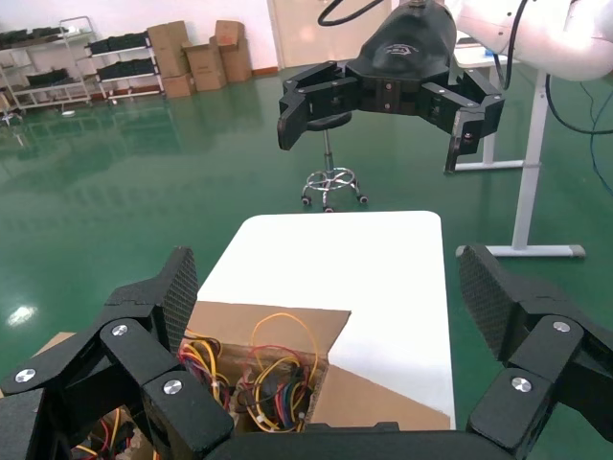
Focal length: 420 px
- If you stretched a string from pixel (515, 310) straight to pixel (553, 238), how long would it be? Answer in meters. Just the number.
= 2.274
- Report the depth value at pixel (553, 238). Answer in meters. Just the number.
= 2.069
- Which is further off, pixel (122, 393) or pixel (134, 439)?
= pixel (134, 439)
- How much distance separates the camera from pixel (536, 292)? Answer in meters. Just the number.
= 0.120
